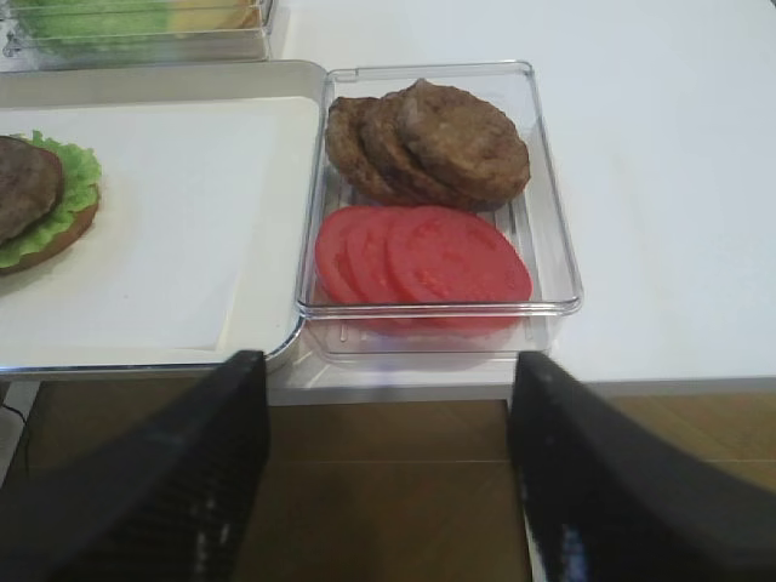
Straight-line range from the fingertips to the red slice located at (332, 263): 7.3 inches.
To face the dark patty located at (346, 112) head-on, the hand should translate 1.0 inches left and 1.0 inches up.
The arm's lateral step to align the jaws with the lettuce located at (81, 170) is 7.7 inches left.
The approach depth from the fingertips to the lettuce located at (81, 170) is about 10.8 inches.
